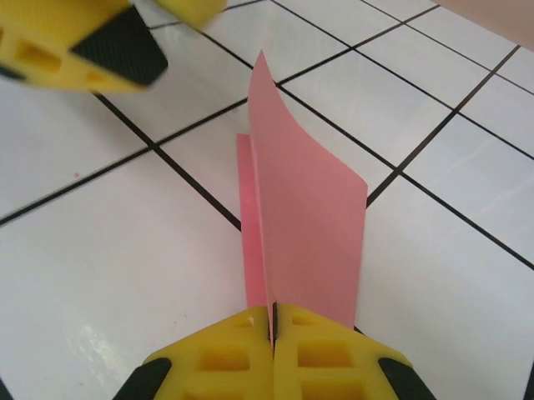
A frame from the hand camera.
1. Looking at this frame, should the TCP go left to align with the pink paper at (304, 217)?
no
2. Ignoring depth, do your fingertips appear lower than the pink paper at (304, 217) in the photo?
yes
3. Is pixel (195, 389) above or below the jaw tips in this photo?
below
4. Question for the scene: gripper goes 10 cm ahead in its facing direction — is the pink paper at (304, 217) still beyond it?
no
